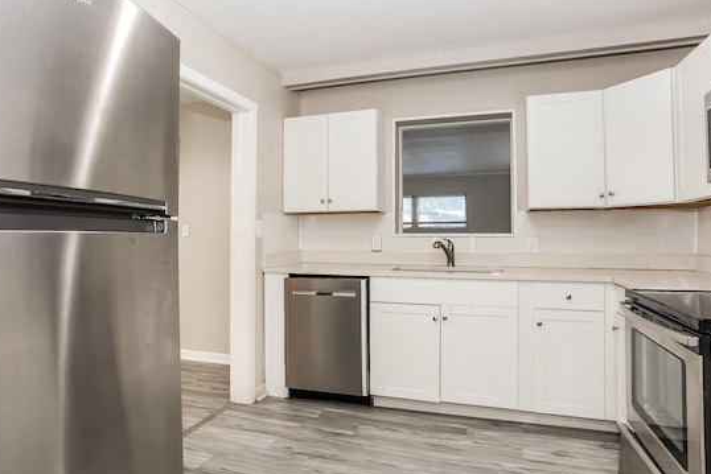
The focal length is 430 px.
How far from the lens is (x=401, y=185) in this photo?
3.53m

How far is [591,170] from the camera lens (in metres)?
2.75

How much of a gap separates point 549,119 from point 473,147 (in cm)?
63

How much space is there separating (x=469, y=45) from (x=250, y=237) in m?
2.02

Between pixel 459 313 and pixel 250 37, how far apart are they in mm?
2248

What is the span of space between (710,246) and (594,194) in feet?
2.41

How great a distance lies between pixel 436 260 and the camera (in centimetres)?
335

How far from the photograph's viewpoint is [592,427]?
252 centimetres

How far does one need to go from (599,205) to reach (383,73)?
1.77 meters

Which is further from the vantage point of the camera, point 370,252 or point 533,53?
point 370,252

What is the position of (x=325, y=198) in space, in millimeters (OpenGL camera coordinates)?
(-230, 299, -3337)

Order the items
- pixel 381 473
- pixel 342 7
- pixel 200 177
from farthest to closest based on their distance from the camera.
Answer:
pixel 200 177 > pixel 342 7 > pixel 381 473

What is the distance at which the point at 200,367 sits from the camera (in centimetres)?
384

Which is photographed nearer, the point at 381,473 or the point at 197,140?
the point at 381,473

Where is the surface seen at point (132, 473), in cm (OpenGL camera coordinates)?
(-57, -60, -110)

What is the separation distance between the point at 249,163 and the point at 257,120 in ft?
1.05

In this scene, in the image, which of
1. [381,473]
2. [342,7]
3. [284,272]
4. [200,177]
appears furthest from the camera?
[200,177]

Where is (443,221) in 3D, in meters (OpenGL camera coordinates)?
(0.70, 0.13, -3.41)

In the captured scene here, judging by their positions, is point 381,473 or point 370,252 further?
point 370,252

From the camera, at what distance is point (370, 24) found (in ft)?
8.75

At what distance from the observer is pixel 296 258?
12.0ft

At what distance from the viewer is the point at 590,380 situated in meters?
2.47

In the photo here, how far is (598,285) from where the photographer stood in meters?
2.46
